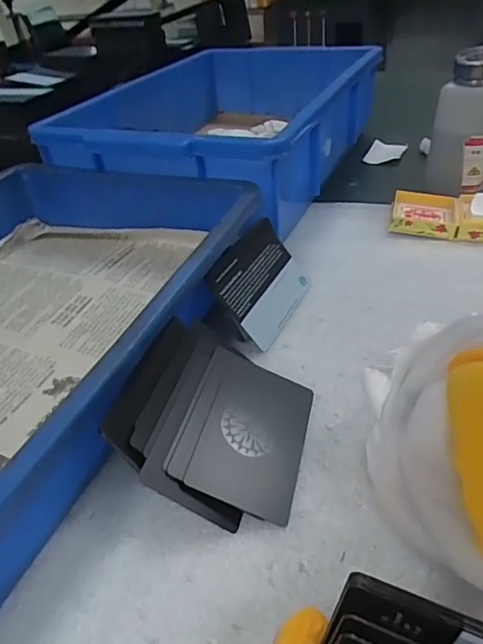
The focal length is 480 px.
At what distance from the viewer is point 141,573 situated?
0.707ft

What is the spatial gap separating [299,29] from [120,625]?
103.61 inches

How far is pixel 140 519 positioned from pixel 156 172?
265mm

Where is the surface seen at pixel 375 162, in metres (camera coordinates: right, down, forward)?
(0.153, -0.182, 0.546)

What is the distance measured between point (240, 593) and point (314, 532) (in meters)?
0.043

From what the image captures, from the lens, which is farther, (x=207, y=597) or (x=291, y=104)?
(x=291, y=104)

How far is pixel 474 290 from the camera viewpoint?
34.9 cm

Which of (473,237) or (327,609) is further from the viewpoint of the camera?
(473,237)

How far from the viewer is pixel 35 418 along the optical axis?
0.932 feet

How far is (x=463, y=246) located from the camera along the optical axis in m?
0.395

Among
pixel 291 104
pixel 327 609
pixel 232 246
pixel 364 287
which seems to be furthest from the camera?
pixel 291 104

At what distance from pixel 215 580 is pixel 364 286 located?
0.770ft

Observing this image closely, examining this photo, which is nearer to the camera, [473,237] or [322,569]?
[322,569]

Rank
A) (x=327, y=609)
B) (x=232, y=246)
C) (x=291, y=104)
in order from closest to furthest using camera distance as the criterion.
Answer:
1. (x=327, y=609)
2. (x=232, y=246)
3. (x=291, y=104)

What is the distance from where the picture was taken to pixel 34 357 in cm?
32.2

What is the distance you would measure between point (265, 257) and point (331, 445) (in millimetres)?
145

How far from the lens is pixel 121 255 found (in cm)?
40.7

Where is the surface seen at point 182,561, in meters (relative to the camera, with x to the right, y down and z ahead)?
(-0.027, 0.109, 0.218)

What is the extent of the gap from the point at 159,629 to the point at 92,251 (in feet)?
1.007

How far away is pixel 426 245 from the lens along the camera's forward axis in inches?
15.88

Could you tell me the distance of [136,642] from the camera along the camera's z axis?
195mm

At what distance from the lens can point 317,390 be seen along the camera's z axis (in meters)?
0.288

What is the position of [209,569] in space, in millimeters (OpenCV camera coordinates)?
(-14, 110, 214)
